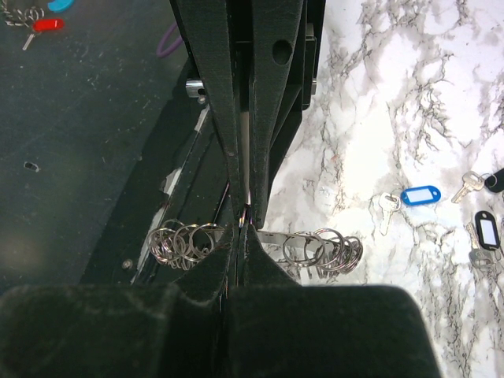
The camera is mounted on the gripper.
Q: Answer false or true: in the wrist camera view, the gripper is to the right of the blue-tagged key at <422, 194>.
A: false
Q: Is the bare key at <473, 181> closer to the right or left edge of the photo?
A: right
Q: Does the blue-tagged key at <422, 194> fall inside the right half of the frame?
A: yes
Q: If you cut the photo in half but wanted to keep the bare key at <473, 181>, which half would you keep, left or right?
A: right
